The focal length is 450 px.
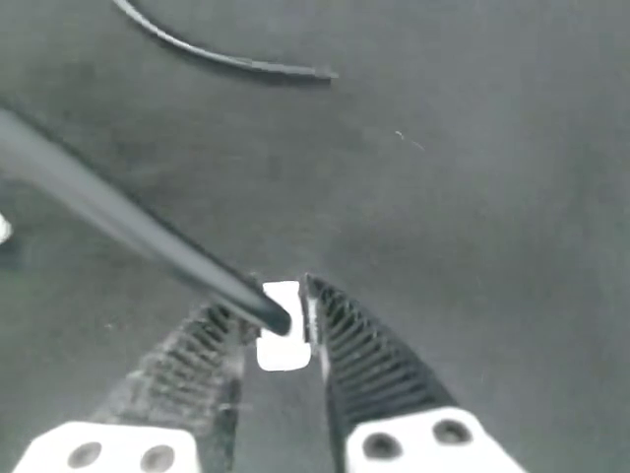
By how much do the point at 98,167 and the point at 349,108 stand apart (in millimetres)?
92

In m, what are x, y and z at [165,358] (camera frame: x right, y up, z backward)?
(-0.030, -0.027, -0.093)

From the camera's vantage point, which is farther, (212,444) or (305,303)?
(305,303)

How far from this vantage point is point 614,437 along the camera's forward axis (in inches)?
7.96

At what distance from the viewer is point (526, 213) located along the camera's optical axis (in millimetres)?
177

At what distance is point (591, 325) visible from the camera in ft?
0.621

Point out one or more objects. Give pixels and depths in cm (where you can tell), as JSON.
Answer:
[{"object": "black cable", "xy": [129, 232]}, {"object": "small white plug", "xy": [286, 353], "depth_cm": 12.0}]

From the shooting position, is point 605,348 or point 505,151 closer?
point 505,151

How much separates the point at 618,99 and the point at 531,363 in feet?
0.364

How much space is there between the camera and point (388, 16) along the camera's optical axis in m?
0.157

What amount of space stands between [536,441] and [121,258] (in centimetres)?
19.3

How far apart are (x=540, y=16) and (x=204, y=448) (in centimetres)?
17.5

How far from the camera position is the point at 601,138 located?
0.568ft

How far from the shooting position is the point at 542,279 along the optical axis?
0.183m

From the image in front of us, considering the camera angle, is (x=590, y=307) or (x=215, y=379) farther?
(x=590, y=307)

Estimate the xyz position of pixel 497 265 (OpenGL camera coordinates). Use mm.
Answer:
(76, -14, -180)

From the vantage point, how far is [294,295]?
5.02 inches

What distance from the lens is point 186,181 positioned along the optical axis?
163 mm
